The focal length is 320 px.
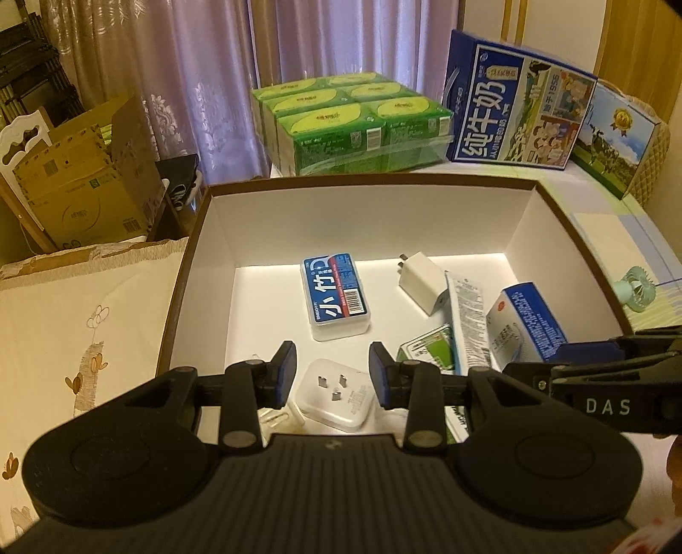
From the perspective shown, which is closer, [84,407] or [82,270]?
[84,407]

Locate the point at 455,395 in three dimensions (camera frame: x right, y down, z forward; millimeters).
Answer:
(38, 39, 89)

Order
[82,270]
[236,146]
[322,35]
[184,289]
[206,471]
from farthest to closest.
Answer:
[236,146] → [322,35] → [82,270] → [184,289] → [206,471]

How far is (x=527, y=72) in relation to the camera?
36.4cm

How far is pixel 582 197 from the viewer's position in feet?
1.535

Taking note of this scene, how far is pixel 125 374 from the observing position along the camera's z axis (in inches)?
21.34

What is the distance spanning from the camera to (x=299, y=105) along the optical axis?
1.424 ft

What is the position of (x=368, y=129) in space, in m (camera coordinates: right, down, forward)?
(0.045, -0.190, 0.396)

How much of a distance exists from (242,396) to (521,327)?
24.4 cm

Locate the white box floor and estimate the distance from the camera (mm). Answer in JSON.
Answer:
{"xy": [273, 307], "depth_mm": 328}

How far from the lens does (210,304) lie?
10.33 inches

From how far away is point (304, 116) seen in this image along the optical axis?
0.407 meters

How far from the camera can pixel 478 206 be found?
31.1 centimetres

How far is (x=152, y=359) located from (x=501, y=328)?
0.627 m

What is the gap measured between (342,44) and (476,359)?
137.8 centimetres

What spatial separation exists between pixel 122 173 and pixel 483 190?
2.904ft

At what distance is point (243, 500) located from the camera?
0.043 m

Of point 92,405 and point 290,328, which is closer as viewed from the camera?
point 290,328
